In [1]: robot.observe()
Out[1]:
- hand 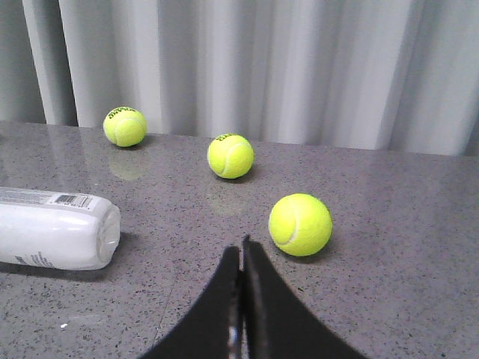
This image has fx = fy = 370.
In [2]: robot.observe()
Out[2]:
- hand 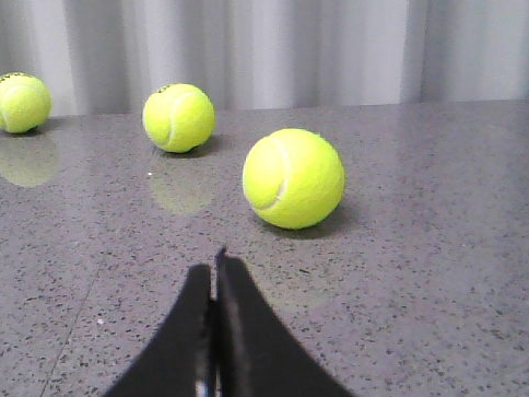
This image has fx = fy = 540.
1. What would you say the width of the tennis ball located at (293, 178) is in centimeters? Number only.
6.6
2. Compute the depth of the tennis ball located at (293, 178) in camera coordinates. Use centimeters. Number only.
32.8
